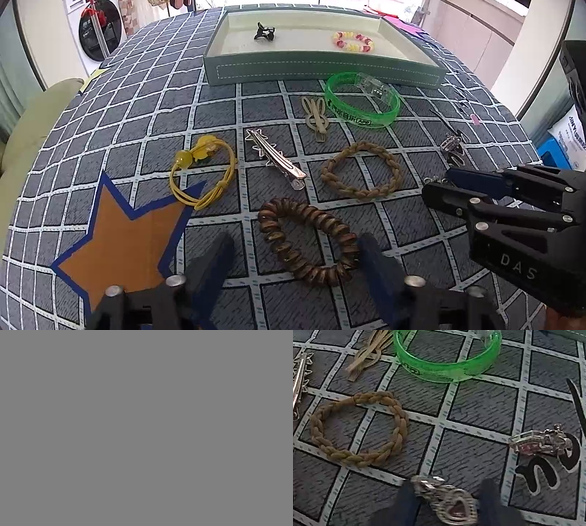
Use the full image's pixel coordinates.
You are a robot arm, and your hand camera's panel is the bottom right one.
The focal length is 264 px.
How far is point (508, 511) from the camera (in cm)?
9.6
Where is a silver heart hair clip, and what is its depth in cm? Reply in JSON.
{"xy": [453, 502], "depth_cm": 12.4}
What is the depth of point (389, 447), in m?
0.139
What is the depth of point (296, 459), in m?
0.141
